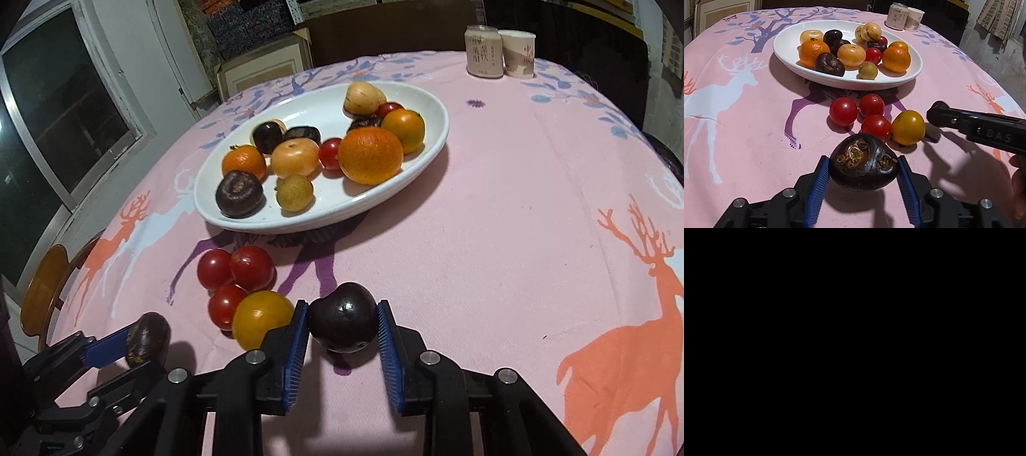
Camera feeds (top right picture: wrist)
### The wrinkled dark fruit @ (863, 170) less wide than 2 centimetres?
No

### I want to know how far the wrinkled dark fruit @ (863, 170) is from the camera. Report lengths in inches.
4.2 inches from the camera.

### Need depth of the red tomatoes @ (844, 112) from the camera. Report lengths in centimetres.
17.4 centimetres, roughly.

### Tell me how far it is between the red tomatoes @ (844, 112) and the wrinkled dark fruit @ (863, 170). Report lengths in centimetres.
8.0 centimetres or so.

